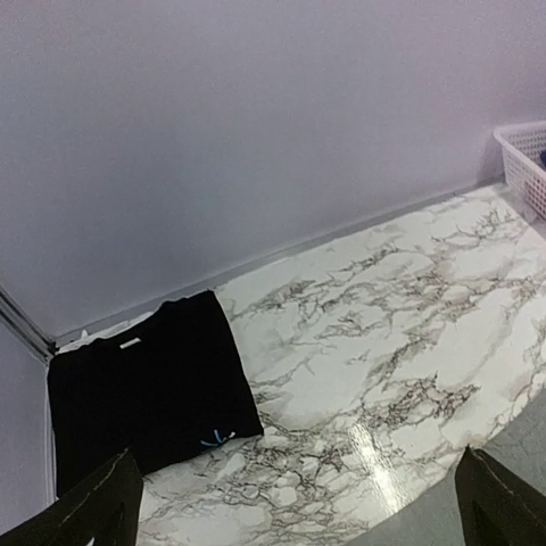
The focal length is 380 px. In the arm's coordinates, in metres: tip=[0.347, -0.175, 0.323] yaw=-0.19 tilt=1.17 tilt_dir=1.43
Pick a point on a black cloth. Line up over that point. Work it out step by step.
Black cloth: pixel (167, 397)
Spot straight below the gripper: (343, 542)
Error right in the picture ≈ -0.203 m
Error up in the picture ≈ 0.169 m
Picture right, in the arm's axes = (cos(yaw), sin(yaw)) = (cos(-0.19), sin(-0.19)) = (0.982, -0.189)
Picture up, in the arm's axes = (-sin(yaw), cos(yaw)) = (0.189, 0.982)
Move = error right * picture right + error up * picture up = -0.203 * (0.982, -0.189) + 0.169 * (0.189, 0.982) = (-0.167, 0.204) m
Goal = tip + move = (0.347, -0.175) + (-0.167, 0.204) = (0.180, 0.029) m
Distance to move = sqrt((-0.167)^2 + 0.204^2) = 0.264 m
Lined up before the move (within 0.02 m)? 0.264 >= 0.02, so no
